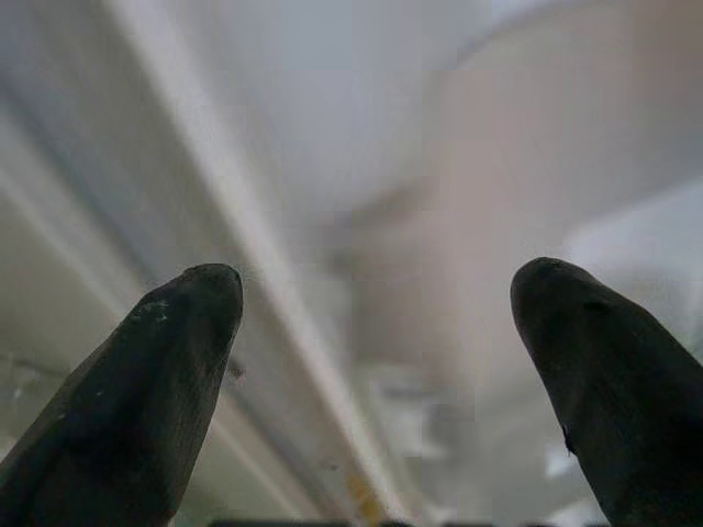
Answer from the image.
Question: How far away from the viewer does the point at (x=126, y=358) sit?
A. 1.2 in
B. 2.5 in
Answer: B

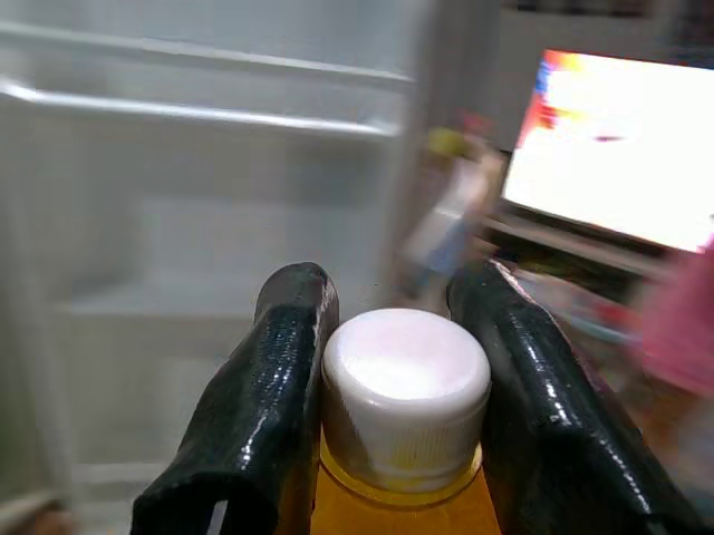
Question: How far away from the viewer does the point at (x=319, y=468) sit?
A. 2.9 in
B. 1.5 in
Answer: A

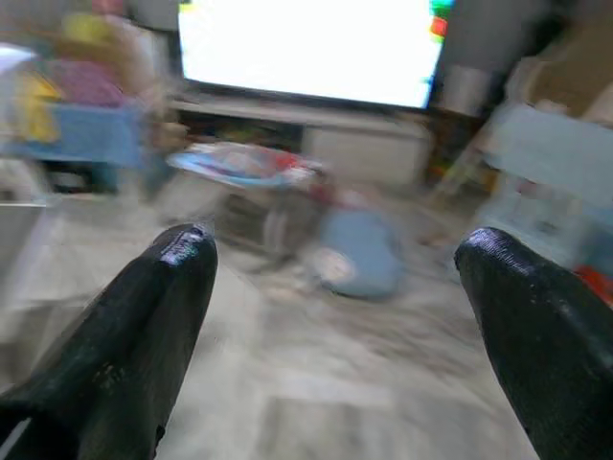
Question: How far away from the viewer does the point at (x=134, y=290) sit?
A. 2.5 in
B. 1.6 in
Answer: A

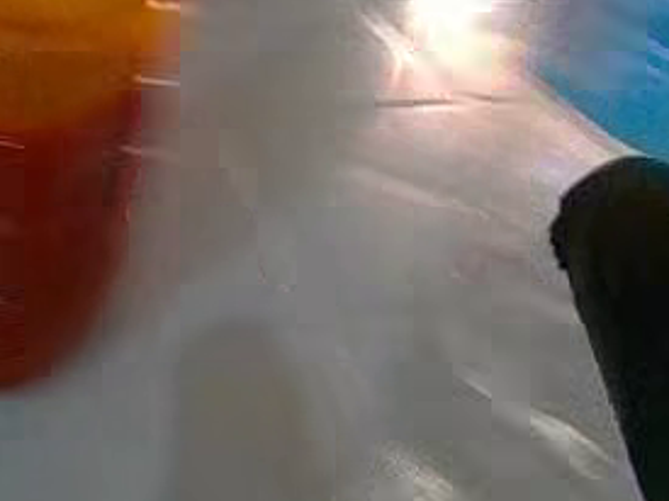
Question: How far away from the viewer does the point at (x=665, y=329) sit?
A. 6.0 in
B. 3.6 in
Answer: B

